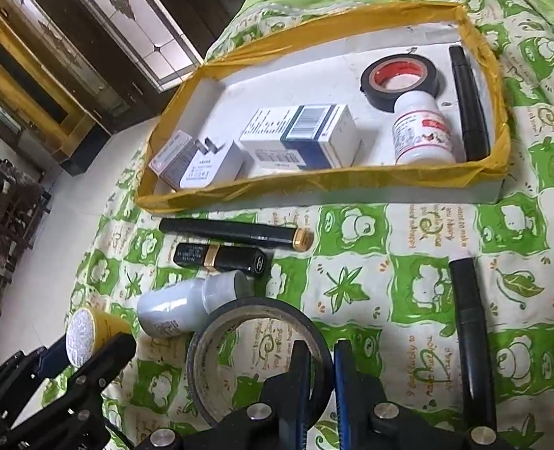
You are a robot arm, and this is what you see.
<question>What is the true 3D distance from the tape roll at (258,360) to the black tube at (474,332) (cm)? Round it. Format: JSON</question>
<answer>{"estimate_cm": 12}</answer>
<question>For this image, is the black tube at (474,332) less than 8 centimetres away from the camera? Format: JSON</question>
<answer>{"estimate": false}</answer>
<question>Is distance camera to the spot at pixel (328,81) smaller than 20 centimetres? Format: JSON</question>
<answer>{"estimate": false}</answer>
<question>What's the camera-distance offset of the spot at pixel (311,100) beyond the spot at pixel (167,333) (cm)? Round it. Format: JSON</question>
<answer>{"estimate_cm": 7}</answer>
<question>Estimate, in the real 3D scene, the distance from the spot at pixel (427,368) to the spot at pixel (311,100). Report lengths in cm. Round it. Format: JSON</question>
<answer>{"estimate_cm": 23}</answer>
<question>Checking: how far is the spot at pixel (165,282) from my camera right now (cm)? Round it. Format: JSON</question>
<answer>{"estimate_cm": 24}</answer>
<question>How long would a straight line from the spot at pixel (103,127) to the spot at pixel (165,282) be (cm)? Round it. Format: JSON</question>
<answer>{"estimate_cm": 279}</answer>
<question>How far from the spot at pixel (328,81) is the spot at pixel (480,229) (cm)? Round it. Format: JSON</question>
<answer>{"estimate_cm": 20}</answer>
